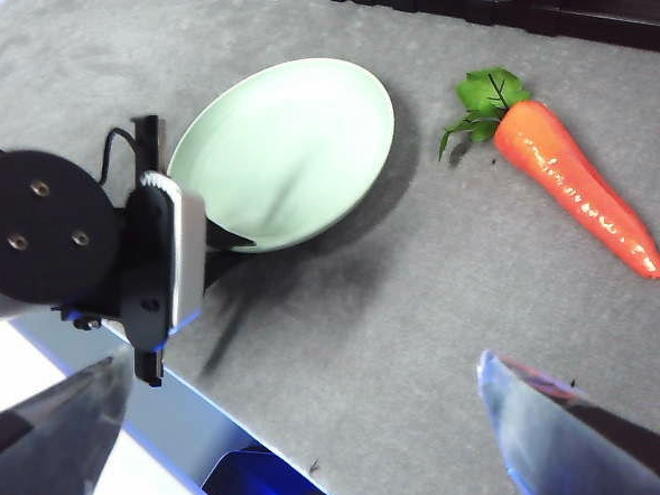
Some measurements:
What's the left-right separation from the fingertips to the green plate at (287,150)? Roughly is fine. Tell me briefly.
Maybe 2 cm left.
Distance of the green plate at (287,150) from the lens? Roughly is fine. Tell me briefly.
About 44 cm from the camera.
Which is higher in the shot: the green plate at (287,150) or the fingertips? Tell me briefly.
In the shot, the green plate at (287,150) appears higher than the fingertips.
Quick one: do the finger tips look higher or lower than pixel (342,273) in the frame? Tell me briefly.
The finger tips are lower in the frame.
